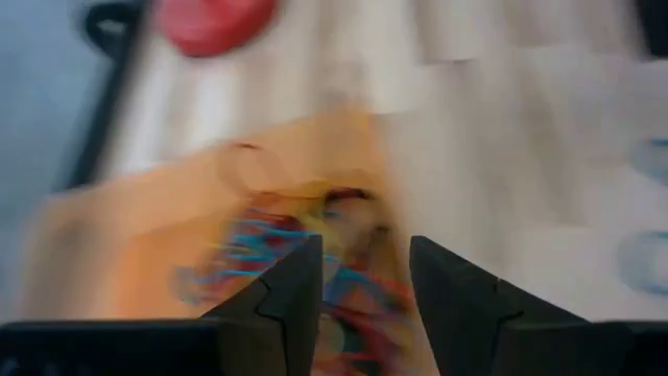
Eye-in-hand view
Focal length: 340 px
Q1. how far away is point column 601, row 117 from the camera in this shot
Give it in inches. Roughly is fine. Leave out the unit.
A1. 9

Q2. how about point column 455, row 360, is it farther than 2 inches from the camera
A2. Yes

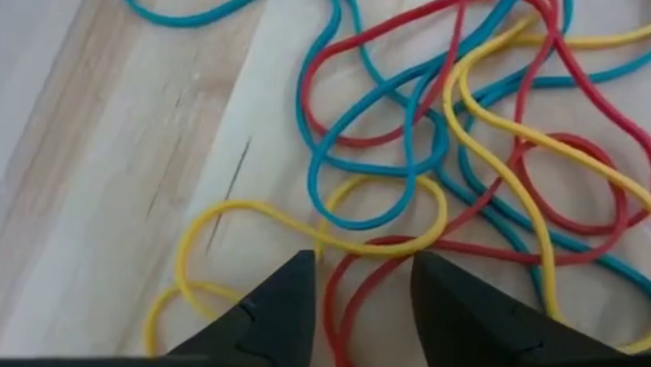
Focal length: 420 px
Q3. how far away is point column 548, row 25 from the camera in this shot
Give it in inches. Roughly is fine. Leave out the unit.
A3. 5

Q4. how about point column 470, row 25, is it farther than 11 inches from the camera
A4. No

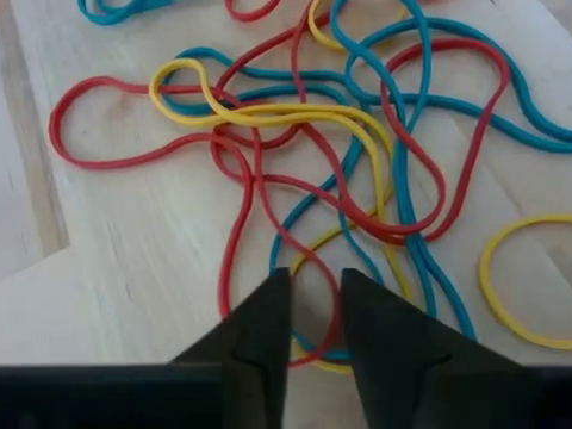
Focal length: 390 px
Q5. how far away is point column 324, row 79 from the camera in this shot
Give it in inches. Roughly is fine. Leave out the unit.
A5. 5

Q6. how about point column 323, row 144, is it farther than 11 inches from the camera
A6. No

